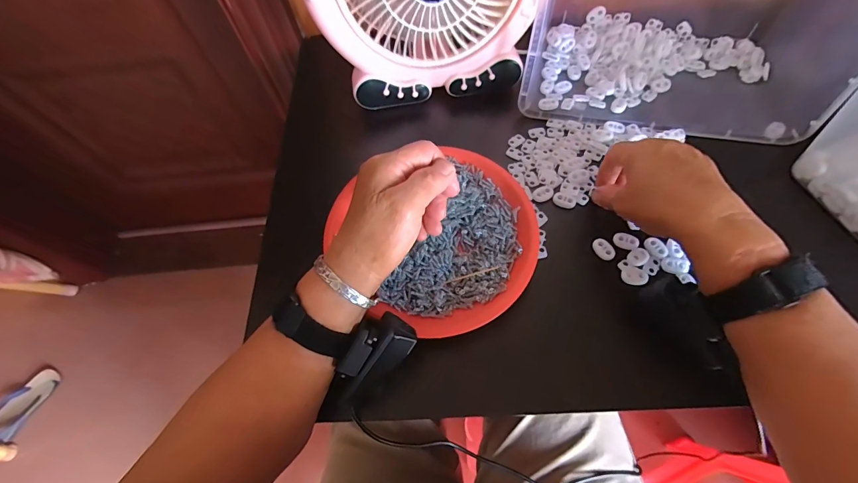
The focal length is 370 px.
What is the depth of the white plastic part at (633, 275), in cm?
34.2
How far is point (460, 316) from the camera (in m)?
0.346
